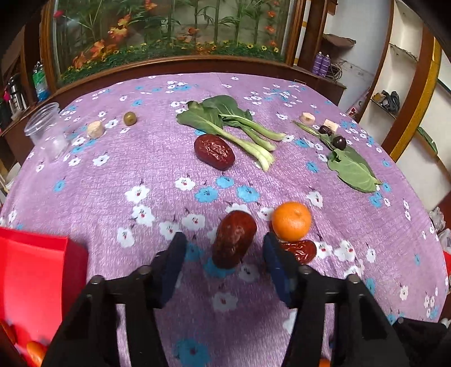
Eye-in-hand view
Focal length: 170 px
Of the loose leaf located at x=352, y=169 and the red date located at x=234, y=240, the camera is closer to the red date.
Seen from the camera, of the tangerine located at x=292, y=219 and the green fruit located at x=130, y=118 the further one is the green fruit.
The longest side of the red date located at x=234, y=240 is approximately 48 mm.
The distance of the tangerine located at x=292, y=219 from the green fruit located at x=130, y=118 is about 280 mm.
